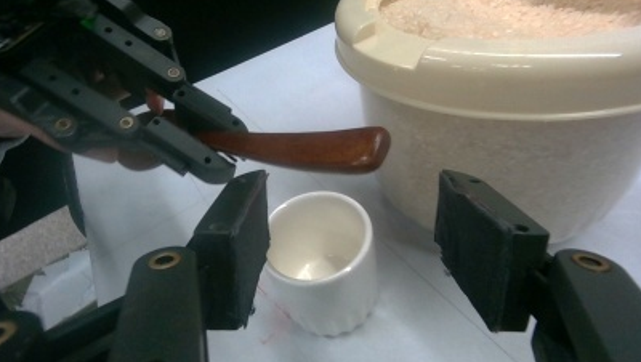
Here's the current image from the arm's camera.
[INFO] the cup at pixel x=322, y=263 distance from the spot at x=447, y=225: 164 mm
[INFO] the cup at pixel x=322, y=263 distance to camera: 247 mm
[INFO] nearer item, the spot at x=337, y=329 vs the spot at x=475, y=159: the spot at x=475, y=159
